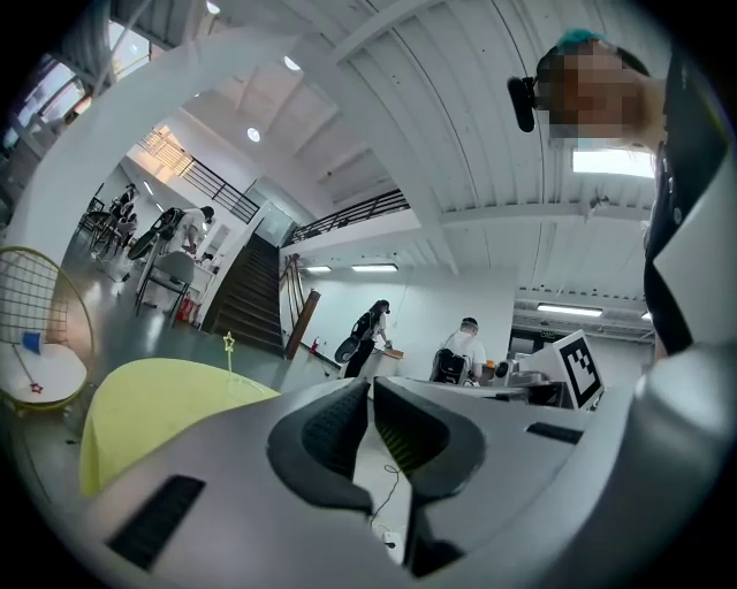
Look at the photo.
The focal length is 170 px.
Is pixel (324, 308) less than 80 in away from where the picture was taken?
No.
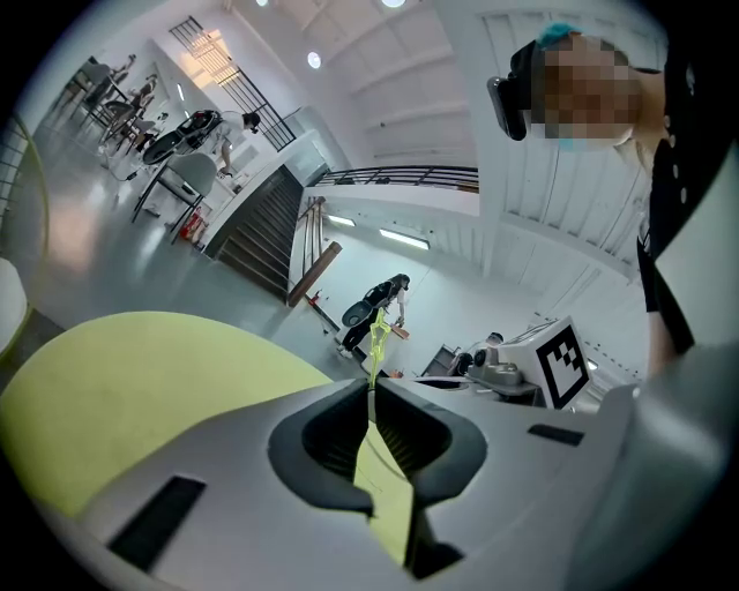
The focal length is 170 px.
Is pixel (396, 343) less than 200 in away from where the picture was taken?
Yes.
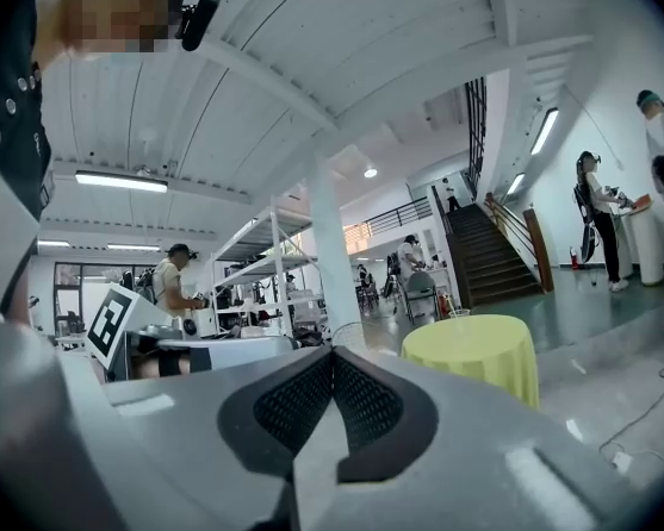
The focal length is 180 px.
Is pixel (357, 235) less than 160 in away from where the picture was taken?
No.
